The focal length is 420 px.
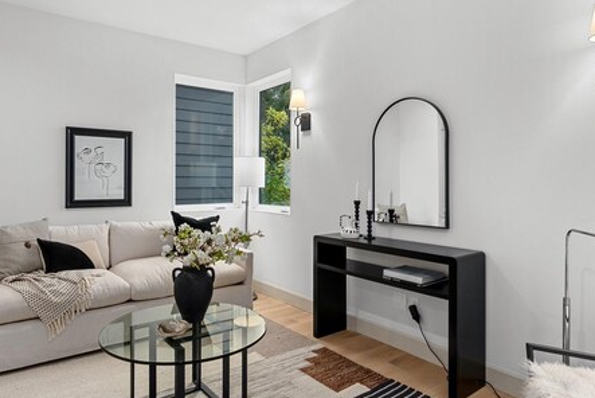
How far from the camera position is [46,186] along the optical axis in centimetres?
356

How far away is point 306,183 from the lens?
3.95 m

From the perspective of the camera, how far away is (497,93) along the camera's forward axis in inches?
102

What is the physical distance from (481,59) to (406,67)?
556 mm

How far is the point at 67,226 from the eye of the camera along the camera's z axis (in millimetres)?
3596

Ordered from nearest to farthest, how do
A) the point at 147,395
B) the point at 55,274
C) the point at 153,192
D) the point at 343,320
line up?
the point at 147,395
the point at 55,274
the point at 343,320
the point at 153,192

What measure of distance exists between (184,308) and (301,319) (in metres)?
1.77

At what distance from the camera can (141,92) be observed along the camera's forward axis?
409cm

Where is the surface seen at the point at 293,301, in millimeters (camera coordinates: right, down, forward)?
(-48, 992, 4081)

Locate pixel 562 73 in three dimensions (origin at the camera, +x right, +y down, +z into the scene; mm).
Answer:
(1384, -660, 2313)

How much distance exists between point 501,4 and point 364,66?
1065mm

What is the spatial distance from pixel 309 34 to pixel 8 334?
3309mm

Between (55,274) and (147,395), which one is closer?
(147,395)

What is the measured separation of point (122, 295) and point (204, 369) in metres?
0.83

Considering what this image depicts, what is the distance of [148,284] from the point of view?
311 centimetres

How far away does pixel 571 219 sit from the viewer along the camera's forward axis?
230 cm

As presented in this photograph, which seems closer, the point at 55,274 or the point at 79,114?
the point at 55,274

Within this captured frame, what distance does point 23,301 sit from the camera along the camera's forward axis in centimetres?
258

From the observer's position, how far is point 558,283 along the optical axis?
2348 mm

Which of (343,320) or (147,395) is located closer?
(147,395)

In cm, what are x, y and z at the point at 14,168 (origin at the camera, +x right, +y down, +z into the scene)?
(-238, -25, 339)

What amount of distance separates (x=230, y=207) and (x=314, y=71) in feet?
5.99

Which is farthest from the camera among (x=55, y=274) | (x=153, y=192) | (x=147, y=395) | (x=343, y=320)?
(x=153, y=192)
